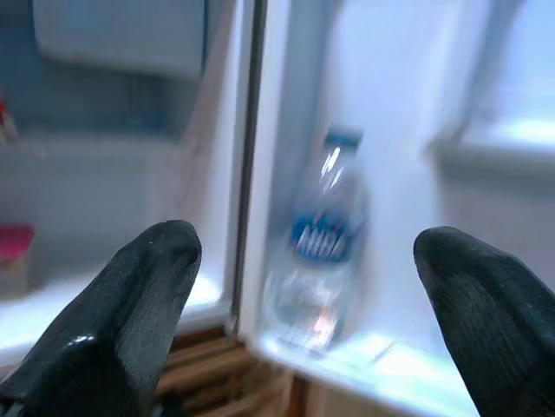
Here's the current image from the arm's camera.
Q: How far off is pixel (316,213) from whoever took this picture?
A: 30.0 cm
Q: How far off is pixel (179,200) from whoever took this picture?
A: 56.9 cm
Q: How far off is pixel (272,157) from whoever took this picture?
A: 30.5 cm
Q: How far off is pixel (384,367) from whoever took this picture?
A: 31.1 cm
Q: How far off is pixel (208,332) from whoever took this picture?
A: 46.2 cm
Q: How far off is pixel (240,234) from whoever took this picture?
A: 42.1 cm
